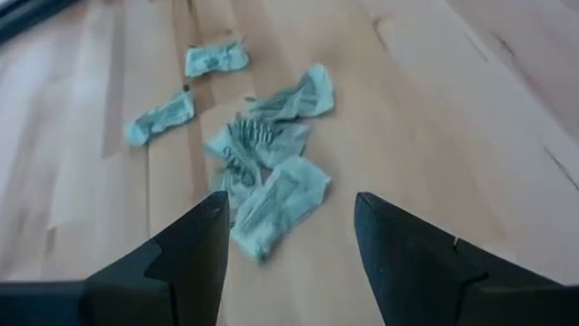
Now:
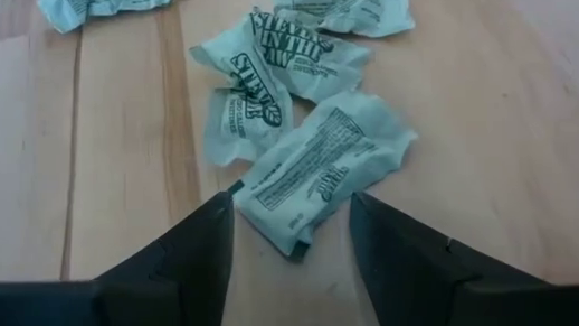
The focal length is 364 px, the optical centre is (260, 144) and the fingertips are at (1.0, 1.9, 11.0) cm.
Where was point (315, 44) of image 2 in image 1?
[269, 132]
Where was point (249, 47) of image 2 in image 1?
[230, 142]
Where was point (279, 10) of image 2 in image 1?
[251, 112]
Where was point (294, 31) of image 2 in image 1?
[256, 127]
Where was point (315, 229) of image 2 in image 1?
[273, 247]
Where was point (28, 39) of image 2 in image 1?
[120, 154]
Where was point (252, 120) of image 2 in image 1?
[236, 184]
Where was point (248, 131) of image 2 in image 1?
[235, 191]
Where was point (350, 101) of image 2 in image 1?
[291, 164]
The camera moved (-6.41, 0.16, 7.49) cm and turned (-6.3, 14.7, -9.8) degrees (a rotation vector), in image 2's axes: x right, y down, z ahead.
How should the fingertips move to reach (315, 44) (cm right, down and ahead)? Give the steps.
In image 1: (269, 132)
Lens distortion: small
Corrected for the turn = (269, 132) rotated by (6.3, -14.7, 9.8) degrees = (180, 84)
Shift in x = 180 - 315 = -135 px
Pixels from centre = 180 - 260 = -80 px
Depth = (focal length * move right - pixels from centre * move ahead) / shift = (364 * (-6.41) - (-80) * 7.49) / (-135) = (-2333.24 - (-599.2)) / (-135) = -1734.04 / (-135) = 12.8 cm
Right of the camera = (x - centre x) * depth / focal length = (315 - 260) * 12.8 / 364 = 1.9 cm
Down from the camera = (y - centre y) * depth / focal length = (44 - 144) * 12.8 / 364 = -3.5 cm
From the fingertips = (right, down, depth) - fingertips = (1.9, -3.5, 12.8) - (1.0, 1.9, 11.0) = (0.9, -5.4, 1.8) cm
Would closing now pinch that exact spot? no
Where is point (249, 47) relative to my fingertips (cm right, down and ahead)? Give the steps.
In image 1: (230, 142)
Lens distortion: small
Corrected for the turn = (230, 142) rotated by (6.3, -14.7, 9.8) degrees = (136, 87)
Shift in x = 136 - 249 = -113 px
Pixels from centre = 136 - 260 = -124 px
Depth = (focal length * move right - pixels from centre * move ahead) / shift = (364 * (-6.41) - (-124) * 7.49) / (-113) = (-2333.24 - (-928.76)) / (-113) = -1404.48 / (-113) = 12.4 cm
Right of the camera = (x - centre x) * depth / focal length = (249 - 260) * 12.4 / 364 = -0.4 cm
Down from the camera = (y - centre y) * depth / focal length = (47 - 144) * 12.4 / 364 = -3.3 cm
From the fingertips = (right, down, depth) - fingertips = (-0.4, -3.3, 12.4) - (1.0, 1.9, 11.0) = (-1.4, -5.2, 1.4) cm
Would closing now pinch that exact spot? no
